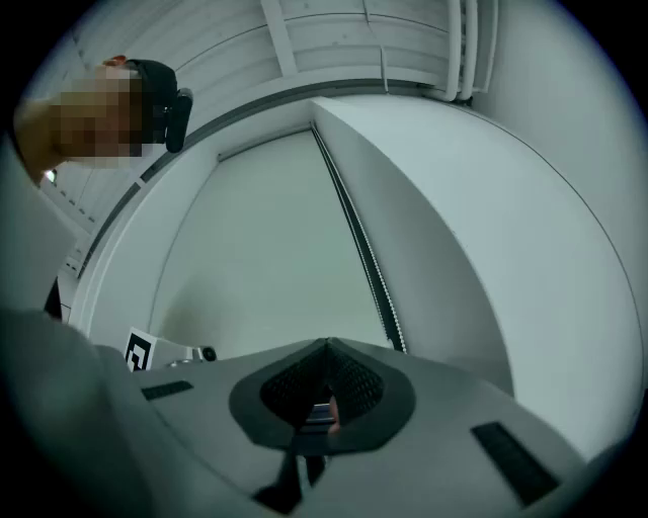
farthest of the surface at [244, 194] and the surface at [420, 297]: The surface at [244, 194].
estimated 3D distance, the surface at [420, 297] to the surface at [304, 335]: 23 cm.
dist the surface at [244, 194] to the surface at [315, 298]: 55 cm.
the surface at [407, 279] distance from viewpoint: 20 cm.
